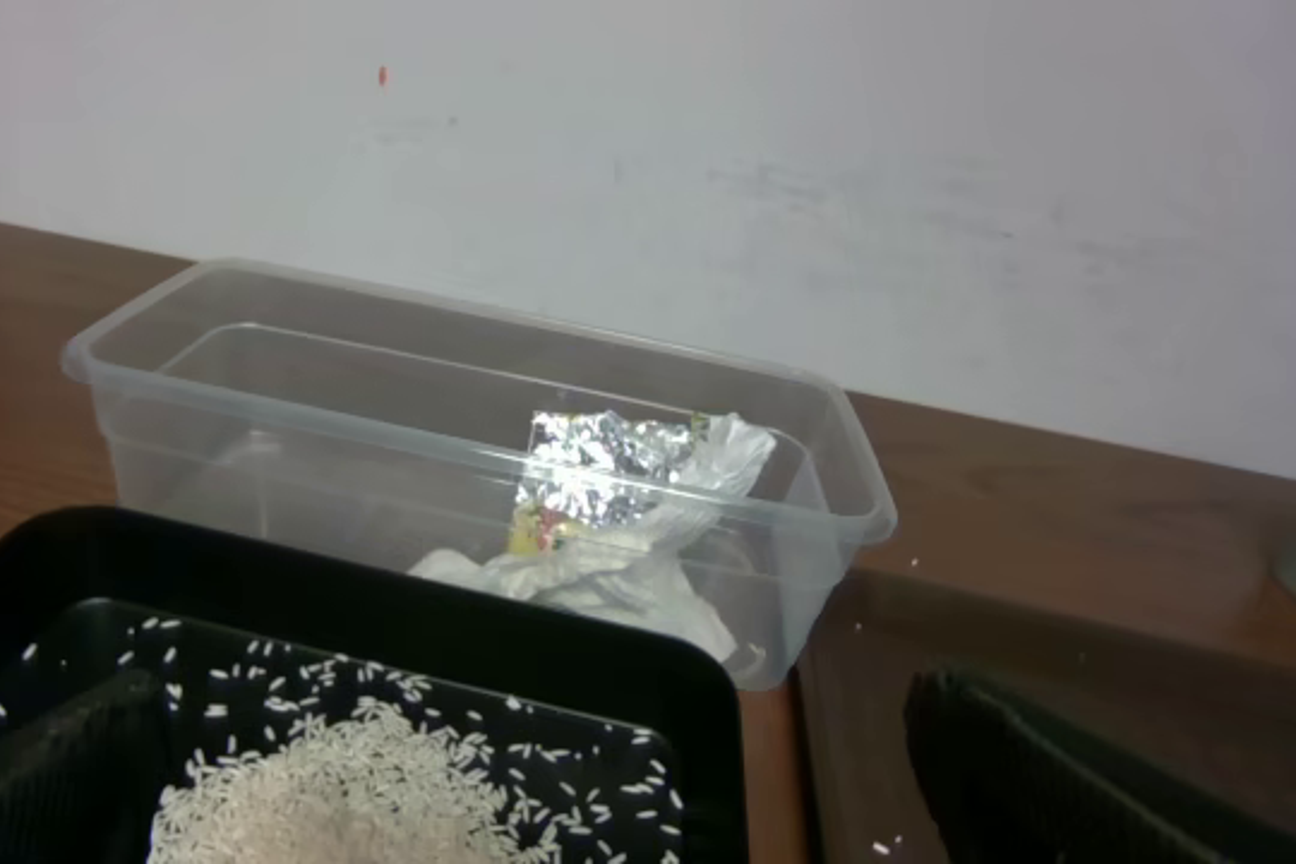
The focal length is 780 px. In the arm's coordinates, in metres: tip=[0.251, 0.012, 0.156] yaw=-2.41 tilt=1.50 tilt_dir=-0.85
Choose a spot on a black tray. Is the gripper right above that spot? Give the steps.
Black tray: pixel (97, 567)
Where the gripper would land: below the image
Gap right in the image ≈ -0.153 m
Gap up in the image ≈ 0.175 m
Image right, in the arm's axes = (cos(yaw), sin(yaw)) = (cos(-2.41), sin(-2.41)) = (-0.744, -0.668)
Image up, in the arm's axes = (-sin(yaw), cos(yaw)) = (0.668, -0.744)
Move = gap right * image right + gap up * image up = -0.153 * (-0.744, -0.668) + 0.175 * (0.668, -0.744) = (0.231, -0.028) m
Goal = tip + move = (0.251, 0.012) + (0.231, -0.028) = (0.482, -0.016) m
Length of the move = sqrt(0.231^2 + (-0.028)^2) = 0.233 m
Lined up (within 0.02 m)? 0.233 >= 0.02, so no
